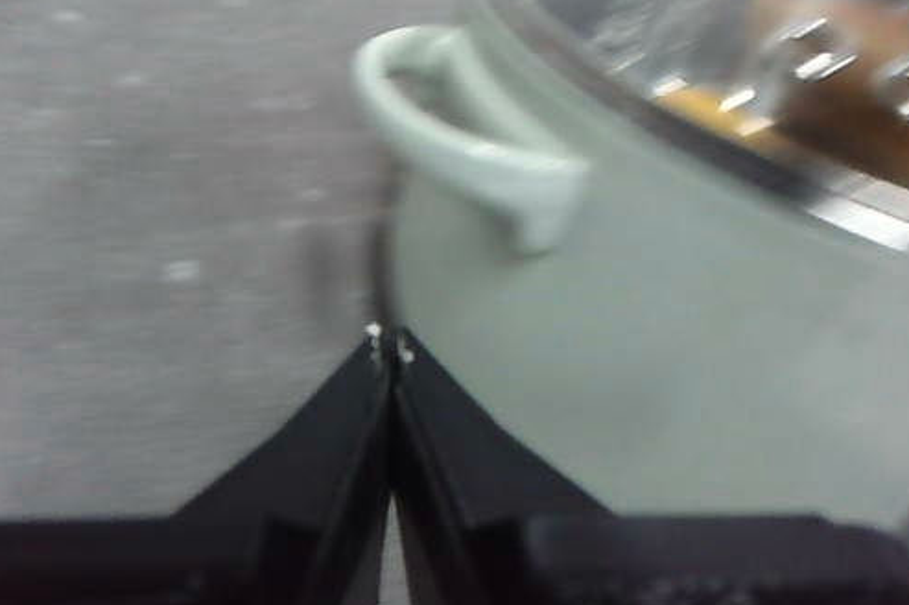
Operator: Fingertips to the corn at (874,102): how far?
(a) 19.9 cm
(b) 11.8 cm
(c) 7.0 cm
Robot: (b) 11.8 cm
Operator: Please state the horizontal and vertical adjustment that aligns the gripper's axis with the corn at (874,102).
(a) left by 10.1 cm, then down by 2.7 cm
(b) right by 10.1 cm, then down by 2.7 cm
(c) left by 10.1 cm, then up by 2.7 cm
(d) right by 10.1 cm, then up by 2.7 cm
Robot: (d) right by 10.1 cm, then up by 2.7 cm
